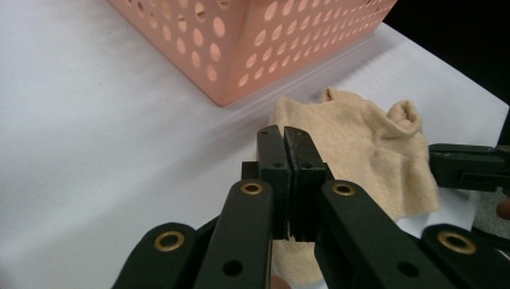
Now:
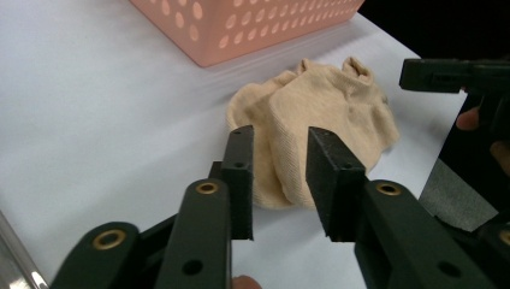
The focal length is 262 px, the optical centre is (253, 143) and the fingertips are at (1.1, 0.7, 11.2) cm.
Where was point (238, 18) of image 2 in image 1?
[260, 55]
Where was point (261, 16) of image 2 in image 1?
[283, 48]
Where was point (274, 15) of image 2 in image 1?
[297, 44]
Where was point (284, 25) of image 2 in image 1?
[306, 51]
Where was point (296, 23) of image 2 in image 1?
[319, 46]
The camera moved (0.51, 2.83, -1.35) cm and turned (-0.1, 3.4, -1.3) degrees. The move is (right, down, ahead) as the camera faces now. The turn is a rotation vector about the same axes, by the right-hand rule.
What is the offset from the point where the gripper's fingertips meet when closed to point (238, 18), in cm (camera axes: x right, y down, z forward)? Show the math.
Same point in image 1: (260, 55)
Lens distortion: small
Without the rotation = (260, 55) rotated by (0.1, -3.4, 1.3) degrees = (246, 55)
Shift in y = 55 - 18 = 37 px
Pixels from centre = 55 - 143 = -88 px
Depth = (focal length * move down - pixels from centre * move ahead) / shift = (262 * 2.83 - (-88) * (-1.35)) / 37 = (741.46 - 118.8) / 37 = 622.66 / 37 = 16.8 cm
Right of the camera = (x - centre x) * depth / focal length = (238 - 253) * 16.8 / 262 = -1.0 cm
Down from the camera = (y - centre y) * depth / focal length = (18 - 143) * 16.8 / 262 = -8.0 cm
From the fingertips = (right, down, depth) - fingertips = (-1.0, -8.0, 16.8) - (1.1, 0.7, 11.2) = (-2.1, -8.7, 5.6) cm
Between the fingers? no
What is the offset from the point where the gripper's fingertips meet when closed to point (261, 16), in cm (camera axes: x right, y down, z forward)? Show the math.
Same point in image 1: (283, 48)
Lens distortion: small
Without the rotation = (283, 48) rotated by (0.1, -3.4, 1.3) degrees = (269, 49)
Shift in y = 49 - 16 = 33 px
Pixels from centre = 49 - 143 = -94 px
Depth = (focal length * move down - pixels from centre * move ahead) / shift = (262 * 2.83 - (-94) * (-1.35)) / 33 = (741.46 - 126.9) / 33 = 614.56 / 33 = 18.6 cm
Right of the camera = (x - centre x) * depth / focal length = (261 - 253) * 18.6 / 262 = 0.6 cm
Down from the camera = (y - centre y) * depth / focal length = (16 - 143) * 18.6 / 262 = -9.0 cm
From the fingertips = (right, down, depth) - fingertips = (0.6, -9.0, 18.6) - (1.1, 0.7, 11.2) = (-0.5, -9.7, 7.4) cm
Between the fingers? no
